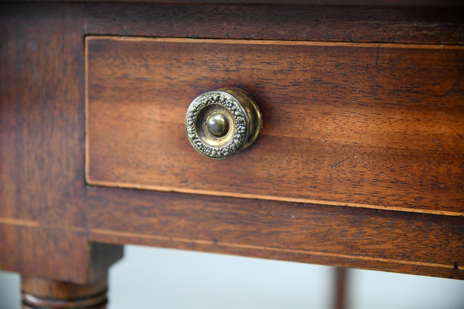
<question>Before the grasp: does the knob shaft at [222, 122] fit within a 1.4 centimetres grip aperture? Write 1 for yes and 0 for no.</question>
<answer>0</answer>
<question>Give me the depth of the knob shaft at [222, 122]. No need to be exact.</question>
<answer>30 centimetres</answer>
